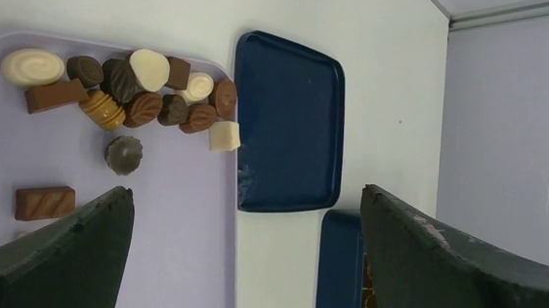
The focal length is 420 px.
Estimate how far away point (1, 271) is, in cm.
7.5
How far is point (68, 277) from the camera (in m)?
0.094
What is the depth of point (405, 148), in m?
0.696
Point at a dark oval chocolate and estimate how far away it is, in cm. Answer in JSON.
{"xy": [84, 69], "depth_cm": 29.2}
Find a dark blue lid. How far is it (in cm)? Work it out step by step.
Location: (288, 76)
Edge pixels: (289, 41), (289, 211)
Apparent span = 211 − 41 = 170 px
Actual span ≈ 19.1 cm
Depth = focal length × actual span / apparent span = 420 × 19.1 / 170 = 47.2 cm
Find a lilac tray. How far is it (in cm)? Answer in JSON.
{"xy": [32, 151], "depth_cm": 28.1}
